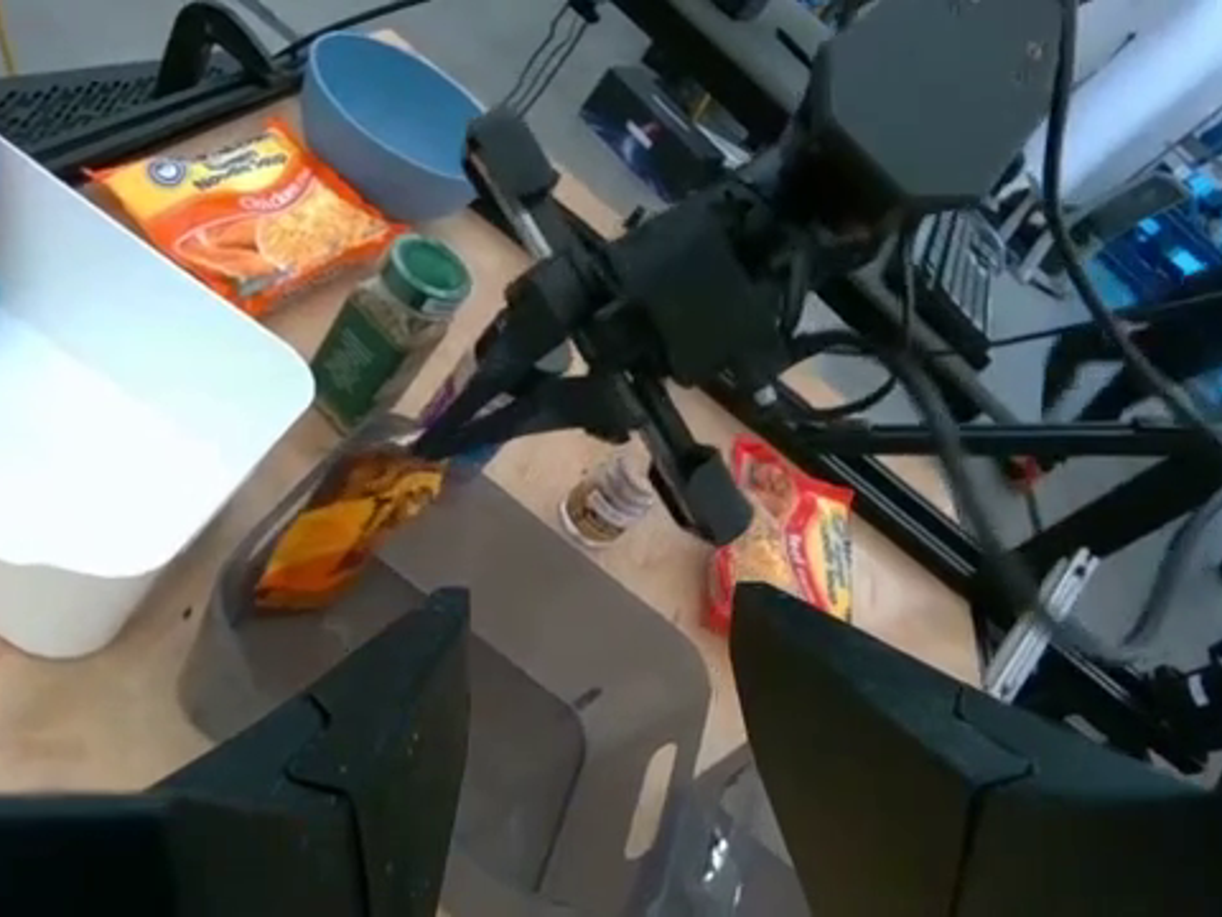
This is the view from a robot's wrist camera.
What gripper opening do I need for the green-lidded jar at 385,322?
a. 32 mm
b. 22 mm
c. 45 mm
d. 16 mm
c
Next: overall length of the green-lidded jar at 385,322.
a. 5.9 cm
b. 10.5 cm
b
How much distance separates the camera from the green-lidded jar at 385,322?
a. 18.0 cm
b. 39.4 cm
b
